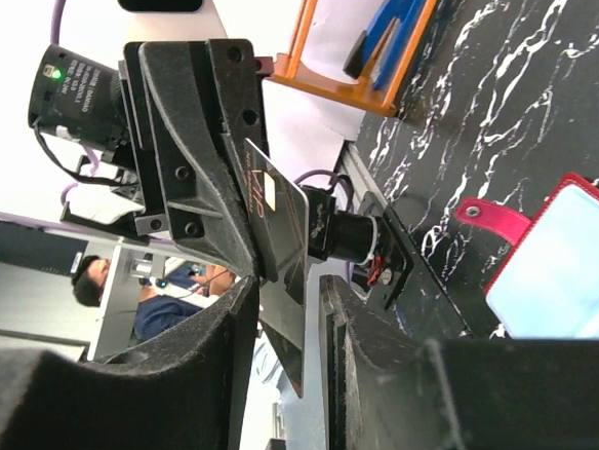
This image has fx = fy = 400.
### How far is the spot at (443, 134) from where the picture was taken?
42.1cm

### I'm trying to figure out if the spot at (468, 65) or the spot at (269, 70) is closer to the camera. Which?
the spot at (269, 70)

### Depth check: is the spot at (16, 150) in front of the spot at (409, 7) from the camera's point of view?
no

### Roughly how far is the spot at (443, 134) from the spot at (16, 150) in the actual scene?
70.8cm

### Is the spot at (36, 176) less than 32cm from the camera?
no

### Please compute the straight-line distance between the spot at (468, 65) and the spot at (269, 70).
27.1cm

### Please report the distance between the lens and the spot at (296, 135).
76.9cm

